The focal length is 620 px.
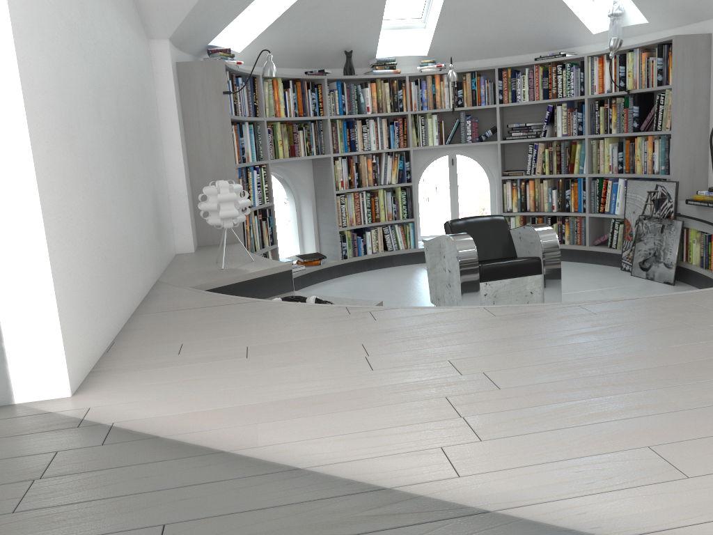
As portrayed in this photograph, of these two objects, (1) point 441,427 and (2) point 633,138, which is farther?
(2) point 633,138

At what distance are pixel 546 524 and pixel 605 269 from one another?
5247 mm

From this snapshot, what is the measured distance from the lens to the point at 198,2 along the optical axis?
153 inches

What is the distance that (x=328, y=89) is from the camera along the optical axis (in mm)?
6276

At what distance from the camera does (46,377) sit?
6.11ft

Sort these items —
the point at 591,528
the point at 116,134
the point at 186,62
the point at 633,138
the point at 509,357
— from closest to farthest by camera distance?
the point at 591,528, the point at 509,357, the point at 116,134, the point at 186,62, the point at 633,138

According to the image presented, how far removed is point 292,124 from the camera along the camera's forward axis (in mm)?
5981

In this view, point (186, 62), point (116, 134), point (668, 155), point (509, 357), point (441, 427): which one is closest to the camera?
point (441, 427)

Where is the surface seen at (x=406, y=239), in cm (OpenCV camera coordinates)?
(56, -10, 689)

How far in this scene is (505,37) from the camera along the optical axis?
6419 mm

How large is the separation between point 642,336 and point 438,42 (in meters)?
5.14

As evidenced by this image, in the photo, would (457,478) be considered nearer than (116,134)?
Yes

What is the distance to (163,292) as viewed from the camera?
3227 millimetres

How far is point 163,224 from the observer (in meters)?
4.01

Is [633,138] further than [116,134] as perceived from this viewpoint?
Yes

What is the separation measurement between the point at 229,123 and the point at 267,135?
107 centimetres

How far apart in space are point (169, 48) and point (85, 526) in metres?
3.63

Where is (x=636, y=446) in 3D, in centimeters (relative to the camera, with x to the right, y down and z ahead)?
(61, 43, 135)

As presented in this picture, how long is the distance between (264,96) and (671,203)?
12.0 feet

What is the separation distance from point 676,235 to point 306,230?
3.57 metres

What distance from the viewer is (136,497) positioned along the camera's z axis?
1299 mm

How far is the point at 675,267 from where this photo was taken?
5171mm

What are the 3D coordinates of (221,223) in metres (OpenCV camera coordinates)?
(-0.81, -0.15, 3.70)
